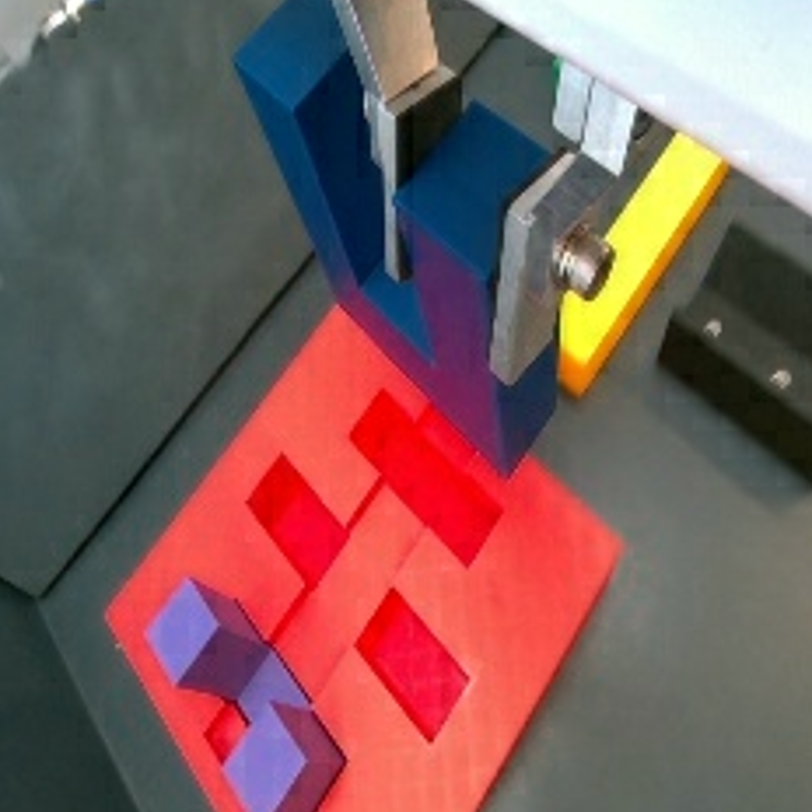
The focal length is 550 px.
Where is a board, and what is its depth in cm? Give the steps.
Location: (519, 554)
Edges: (186, 501), (513, 746)
Apparent size = sqrt((513 - 186)^2 + (746 - 501)^2) = 409 px
Actual size: about 23.8 cm
Depth = focal length * actual size / apparent size = 550 * 23.8 / 409 = 32.0 cm
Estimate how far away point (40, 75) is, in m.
0.378
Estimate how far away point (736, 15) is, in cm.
6.4
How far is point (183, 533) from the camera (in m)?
0.360
